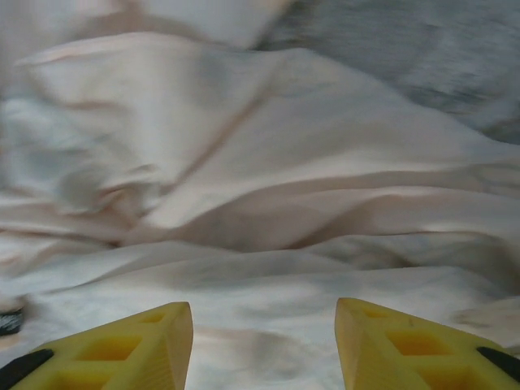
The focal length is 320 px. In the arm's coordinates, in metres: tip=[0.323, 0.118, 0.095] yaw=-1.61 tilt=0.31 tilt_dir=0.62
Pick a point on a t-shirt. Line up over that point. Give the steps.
T-shirt: pixel (268, 186)
Going straight down, the gripper lands at: (291, 234)
Gap right in the picture ≈ -0.011 m
Gap up in the picture ≈ 0.027 m
Picture right, in the arm's axes = (cos(yaw), sin(yaw)) = (cos(-1.61), sin(-1.61)) = (-0.039, -0.999)
Picture up, in the arm's axes = (-sin(yaw), cos(yaw)) = (0.999, -0.039)
Move = gap right × picture right + gap up × picture up = -0.011 × (-0.039, -0.999) + 0.027 × (0.999, -0.039) = (0.027, 0.010) m
New position = tip + move = (0.323, 0.118) + (0.027, 0.010) = (0.350, 0.128) m
Distance to move = √(0.027² + 0.010²) = 0.029 m
Lined up before the move (within 0.02 m)? 0.029 ≥ 0.02, so no
